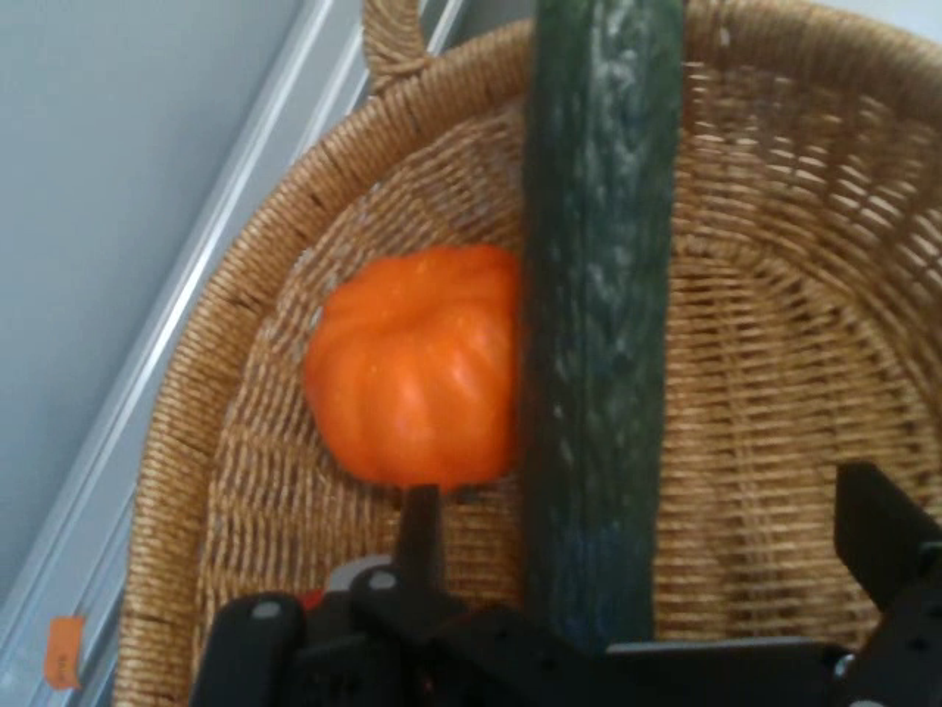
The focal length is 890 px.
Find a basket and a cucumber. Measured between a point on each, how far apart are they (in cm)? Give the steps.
Basket: pixel (782, 370), depth ≈ 26.5 cm
Cucumber: pixel (595, 339), depth ≈ 21.1 cm
Offset across the image ≈ 6.3 cm
Depth offset = 26.5 - 21.1 = 5.4 cm
Total distance = √(offset across the image² + depth offset²) = √(6.3² + 5.4²) = 8.3 cm
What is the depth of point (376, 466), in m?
0.247
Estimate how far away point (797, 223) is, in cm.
26.8
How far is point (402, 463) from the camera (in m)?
0.242
